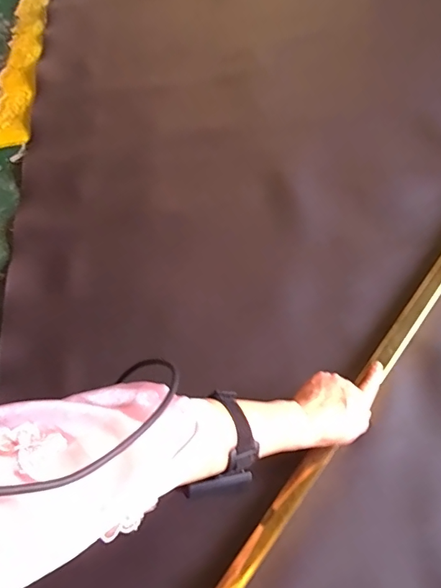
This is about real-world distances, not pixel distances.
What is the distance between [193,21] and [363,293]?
81.2 centimetres

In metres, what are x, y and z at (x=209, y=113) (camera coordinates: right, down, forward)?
(-0.013, -0.343, 0.981)

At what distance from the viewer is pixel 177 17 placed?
3.750 ft

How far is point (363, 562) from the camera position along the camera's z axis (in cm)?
46.1

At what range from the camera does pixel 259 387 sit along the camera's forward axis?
0.59 meters

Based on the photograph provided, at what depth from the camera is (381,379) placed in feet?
1.85

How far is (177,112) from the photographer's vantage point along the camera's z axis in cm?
98.5

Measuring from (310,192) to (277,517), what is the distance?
0.58m

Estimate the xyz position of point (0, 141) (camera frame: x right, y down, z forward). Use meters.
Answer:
(-0.431, -0.290, 1.043)

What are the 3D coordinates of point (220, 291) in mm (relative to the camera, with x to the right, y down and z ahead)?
(4, 1, 714)

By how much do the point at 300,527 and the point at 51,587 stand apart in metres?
0.30

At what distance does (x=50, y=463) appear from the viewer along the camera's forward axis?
0.27 m

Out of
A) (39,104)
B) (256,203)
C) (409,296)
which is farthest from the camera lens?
(39,104)

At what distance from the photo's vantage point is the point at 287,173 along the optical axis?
88.5cm

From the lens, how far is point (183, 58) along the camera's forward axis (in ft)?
3.52

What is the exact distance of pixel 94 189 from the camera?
0.88m

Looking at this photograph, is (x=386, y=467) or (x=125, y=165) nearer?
(x=386, y=467)

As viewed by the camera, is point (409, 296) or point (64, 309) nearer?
point (409, 296)

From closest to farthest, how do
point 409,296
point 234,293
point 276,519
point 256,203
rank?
point 276,519, point 409,296, point 234,293, point 256,203

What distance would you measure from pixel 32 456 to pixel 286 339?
429mm

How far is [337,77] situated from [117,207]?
0.53m

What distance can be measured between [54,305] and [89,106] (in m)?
0.48

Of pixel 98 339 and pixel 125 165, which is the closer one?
pixel 98 339
